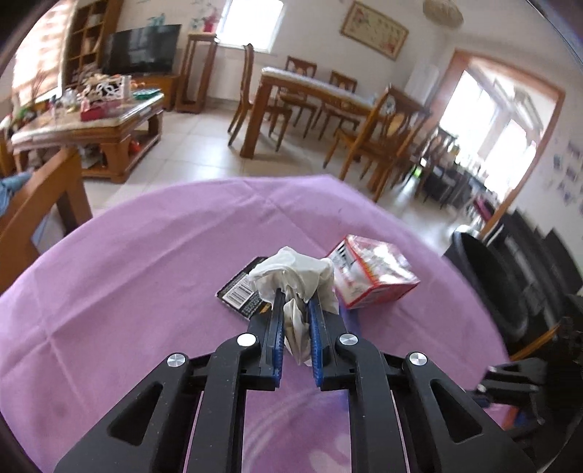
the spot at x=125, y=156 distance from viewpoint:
1.1 m
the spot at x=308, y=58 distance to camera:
2.3 m
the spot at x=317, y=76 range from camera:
2.5 m
